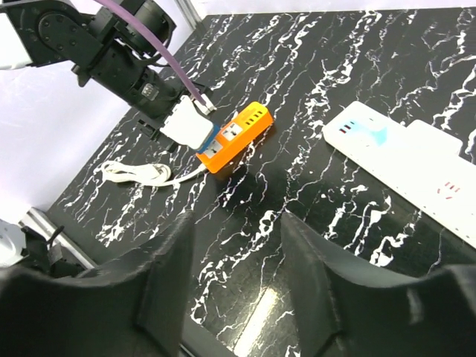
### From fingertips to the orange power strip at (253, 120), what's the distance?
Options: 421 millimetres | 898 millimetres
421 millimetres

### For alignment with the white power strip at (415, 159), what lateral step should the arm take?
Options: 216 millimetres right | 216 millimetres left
216 millimetres right

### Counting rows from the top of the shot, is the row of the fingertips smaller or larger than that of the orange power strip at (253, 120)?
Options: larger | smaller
larger

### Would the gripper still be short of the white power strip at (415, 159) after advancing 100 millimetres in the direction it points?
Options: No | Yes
Yes

